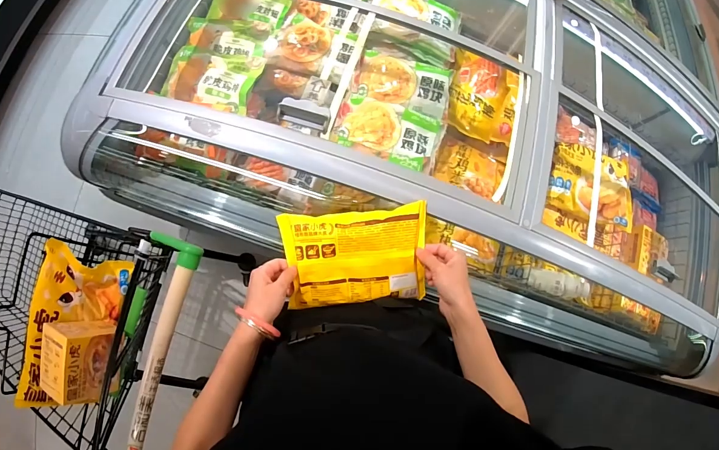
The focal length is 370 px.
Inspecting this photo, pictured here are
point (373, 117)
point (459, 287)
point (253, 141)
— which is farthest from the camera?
point (373, 117)

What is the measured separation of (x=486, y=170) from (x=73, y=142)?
1.036 m

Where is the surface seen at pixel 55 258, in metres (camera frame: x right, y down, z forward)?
(-0.533, 0.049, 0.494)

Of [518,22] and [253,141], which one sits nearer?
[253,141]

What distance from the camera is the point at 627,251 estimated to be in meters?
0.999

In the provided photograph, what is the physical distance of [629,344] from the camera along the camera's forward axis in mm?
774

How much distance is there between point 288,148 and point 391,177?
16.5 cm

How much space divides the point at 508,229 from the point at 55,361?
2.626ft

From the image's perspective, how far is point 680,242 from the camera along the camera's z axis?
0.938 m

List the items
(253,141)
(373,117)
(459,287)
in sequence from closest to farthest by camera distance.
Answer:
(459,287) < (253,141) < (373,117)

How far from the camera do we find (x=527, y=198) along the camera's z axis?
1.955 ft

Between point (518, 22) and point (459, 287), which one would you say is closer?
point (459, 287)

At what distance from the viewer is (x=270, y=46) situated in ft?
9.569

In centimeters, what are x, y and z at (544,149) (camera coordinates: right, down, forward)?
(33.9, -14.2, 61.3)

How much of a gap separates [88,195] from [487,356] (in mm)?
1638

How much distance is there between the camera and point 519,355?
101.2cm

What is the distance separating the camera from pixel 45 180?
132.7cm

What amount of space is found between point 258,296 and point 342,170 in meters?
0.227

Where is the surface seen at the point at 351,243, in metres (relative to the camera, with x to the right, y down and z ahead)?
(-0.012, 0.025, 0.524)

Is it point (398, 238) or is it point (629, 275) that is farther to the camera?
point (629, 275)

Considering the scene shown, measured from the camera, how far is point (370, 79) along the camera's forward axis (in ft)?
2.836

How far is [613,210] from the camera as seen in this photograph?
92.9 centimetres

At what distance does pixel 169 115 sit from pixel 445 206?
47.1 cm
